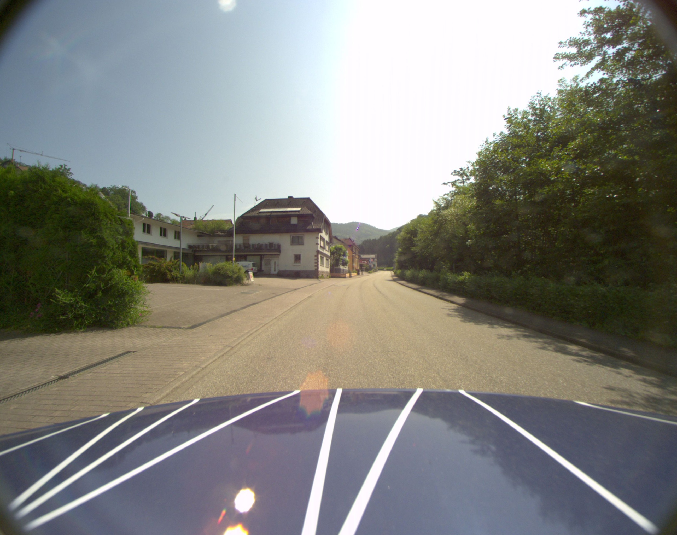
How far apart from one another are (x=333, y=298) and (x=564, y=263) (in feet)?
32.8

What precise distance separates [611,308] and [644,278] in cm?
263

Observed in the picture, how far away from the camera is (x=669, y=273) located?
19.9ft

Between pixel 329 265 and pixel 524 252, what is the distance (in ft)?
104

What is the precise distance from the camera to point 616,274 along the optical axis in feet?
22.3

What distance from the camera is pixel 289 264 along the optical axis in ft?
110

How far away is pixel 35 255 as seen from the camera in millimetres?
5545

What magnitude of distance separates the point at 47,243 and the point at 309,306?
7.76m

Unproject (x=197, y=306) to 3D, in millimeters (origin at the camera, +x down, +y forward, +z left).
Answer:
(1448, 9436, 5647)

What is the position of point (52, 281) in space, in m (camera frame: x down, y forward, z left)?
(0.27, 5.55, 6.70)

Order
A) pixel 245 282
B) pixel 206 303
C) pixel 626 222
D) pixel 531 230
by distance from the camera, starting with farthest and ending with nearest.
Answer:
pixel 245 282 > pixel 531 230 > pixel 206 303 > pixel 626 222

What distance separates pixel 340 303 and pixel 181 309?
638 cm

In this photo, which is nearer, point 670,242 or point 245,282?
point 670,242

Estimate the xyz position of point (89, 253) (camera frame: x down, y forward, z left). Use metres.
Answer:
(-0.40, 5.66, 5.95)

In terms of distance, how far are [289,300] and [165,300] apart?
5319 millimetres

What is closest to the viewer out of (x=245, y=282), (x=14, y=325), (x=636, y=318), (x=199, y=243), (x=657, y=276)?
(x=636, y=318)

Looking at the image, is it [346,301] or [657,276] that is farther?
[346,301]

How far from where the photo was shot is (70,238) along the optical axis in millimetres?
5554

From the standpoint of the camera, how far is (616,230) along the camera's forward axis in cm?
660

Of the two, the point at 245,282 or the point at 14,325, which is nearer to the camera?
the point at 14,325

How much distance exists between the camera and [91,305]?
5666mm

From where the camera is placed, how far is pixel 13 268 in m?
5.50

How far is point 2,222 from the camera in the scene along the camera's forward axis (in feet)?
17.5
